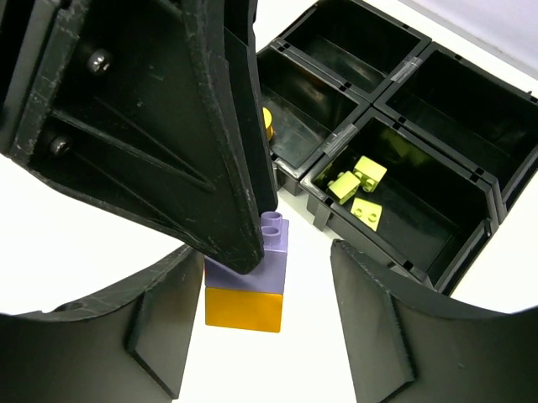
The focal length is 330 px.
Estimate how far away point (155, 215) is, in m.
0.110
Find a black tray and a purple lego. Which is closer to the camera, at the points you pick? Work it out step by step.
Black tray: pixel (438, 222), depth: about 37.5 cm
Purple lego: pixel (267, 277), depth: about 13.0 cm
Compare the depths: 13.0 < 37.5
Closer to the camera: purple lego
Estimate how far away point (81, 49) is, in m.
0.076
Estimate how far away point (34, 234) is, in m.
0.397
